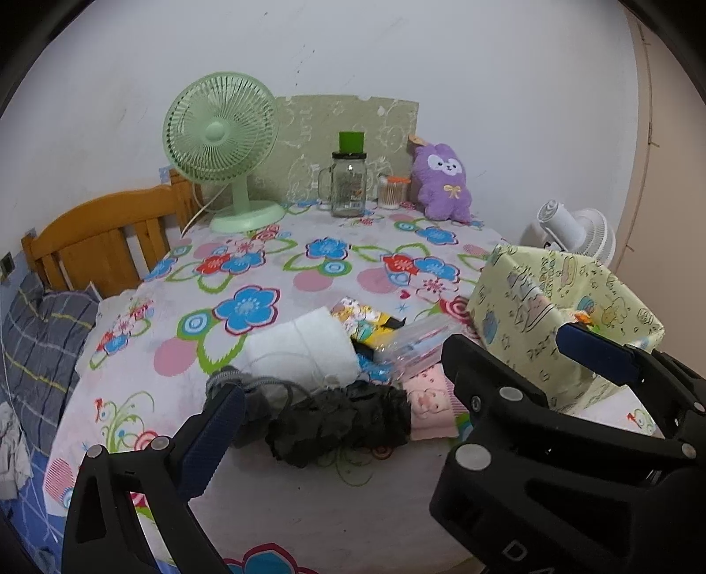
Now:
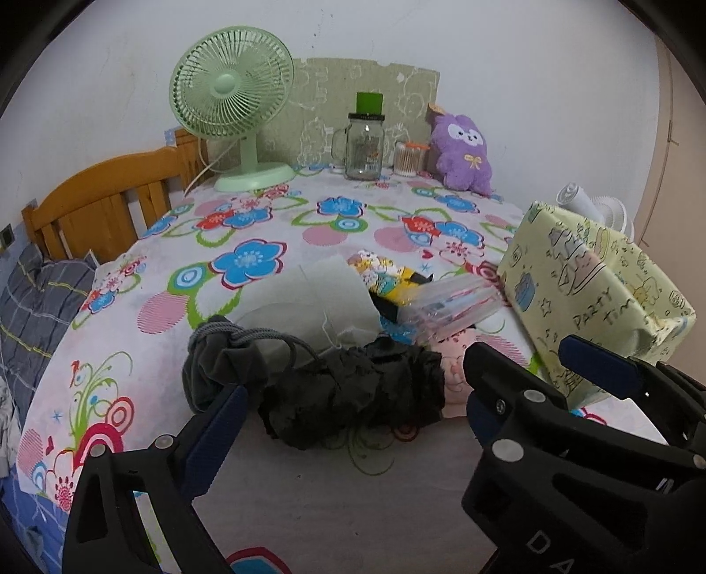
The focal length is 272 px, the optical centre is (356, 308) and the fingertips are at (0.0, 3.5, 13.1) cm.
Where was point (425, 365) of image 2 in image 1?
[393, 401]
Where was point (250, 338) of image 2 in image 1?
[256, 384]
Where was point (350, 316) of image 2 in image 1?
[334, 362]
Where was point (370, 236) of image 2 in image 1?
[354, 279]
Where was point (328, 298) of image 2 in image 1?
[316, 348]
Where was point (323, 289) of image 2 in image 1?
[311, 340]
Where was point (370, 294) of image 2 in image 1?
[351, 340]
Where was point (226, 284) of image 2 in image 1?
[229, 330]
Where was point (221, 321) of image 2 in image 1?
[231, 370]
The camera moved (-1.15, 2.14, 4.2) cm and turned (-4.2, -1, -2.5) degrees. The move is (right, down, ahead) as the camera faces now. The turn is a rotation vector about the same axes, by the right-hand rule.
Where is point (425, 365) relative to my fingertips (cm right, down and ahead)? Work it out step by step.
Match in image 1: (393, 401)
Lens distortion: small
With the camera's turn undone = (393, 401) rotated by (4.2, 1, 2.5) degrees = (393, 381)
Disparity in x = 393 − 425 = -32 px
Pixels from centre = 393 − 356 = 37 px
Depth = (focal length × move right − pixels from centre × move ahead) / disparity = (272 × (-1.15) − 37 × 4.2) / (-32) = (-312.8 − 155.4) / (-32) = -468.2 / (-32) = 14.6 cm
Right of the camera ≈ 3.9 cm
Down from the camera ≈ 3.2 cm
Offset = (right, down, depth) − fingertips = (3.9, 3.2, 14.6) − (0.0, 3.5, 13.1) = (3.9, -0.3, 1.5) cm
Between the fingers? no
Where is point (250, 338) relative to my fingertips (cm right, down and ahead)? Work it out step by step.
Match in image 1: (256, 384)
Lens distortion: too large to triangulate
Depth by eye ≈ 14.5 cm
Right of the camera ≈ -6.0 cm
Down from the camera ≈ 1.7 cm
Offset = (right, down, depth) − fingertips = (-6.0, 1.7, 14.5) − (0.0, 3.5, 13.1) = (-6.0, -1.8, 1.4) cm
Between the fingers? no
